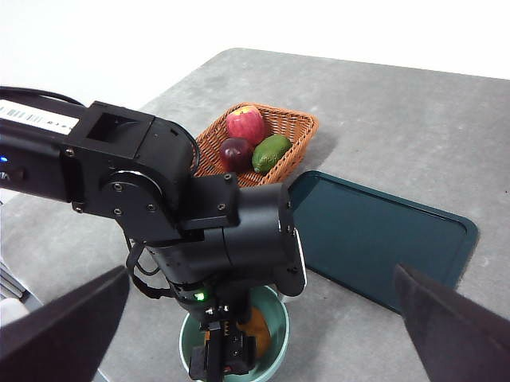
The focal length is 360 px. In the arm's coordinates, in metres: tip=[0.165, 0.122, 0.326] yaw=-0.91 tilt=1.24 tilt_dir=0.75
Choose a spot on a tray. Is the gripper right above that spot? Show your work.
Tray: pixel (375, 238)
Going straight down, the gripper lands: below the image
Offset right in the image ≈ 0.083 m
Offset up in the image ≈ 0.248 m
Image right, in the arm's axes = (cos(yaw), sin(yaw)) = (cos(-0.91), sin(-0.91)) = (0.614, -0.790)
Image up, in the arm's axes = (-sin(yaw), cos(yaw)) = (0.790, 0.614)
Move = offset right × image right + offset up × image up = 0.083 × (0.614, -0.790) + 0.248 × (0.790, 0.614) = (0.247, 0.087) m
Goal = tip + move = (0.165, 0.122) + (0.247, 0.087) = (0.412, 0.209) m
Distance to move = √(0.247² + 0.087²) = 0.262 m
Lined up (within 0.02 m)? 0.262 ≥ 0.02, so no
